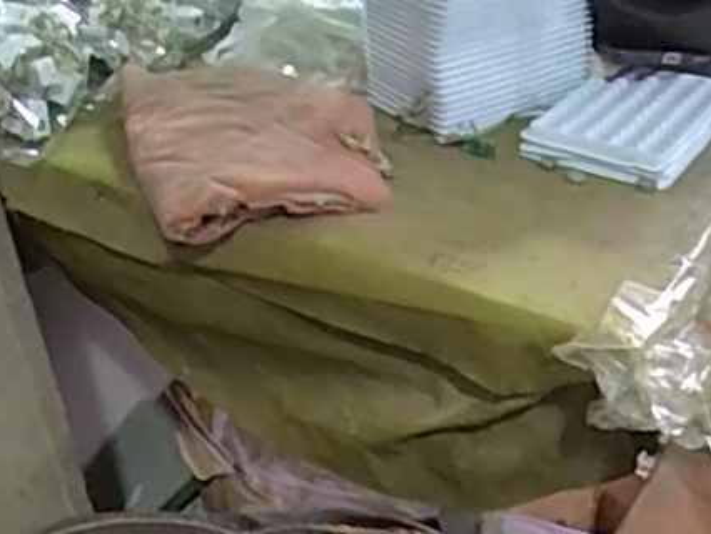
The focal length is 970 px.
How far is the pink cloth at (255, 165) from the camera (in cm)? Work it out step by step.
Edges: (128, 153), (380, 153)
True size ~ 16.3 cm
Size in the image = 380 - 128 = 252 px
Depth = focal length * true size / size in the image = 970 * 16.3 / 252 = 62.7 cm
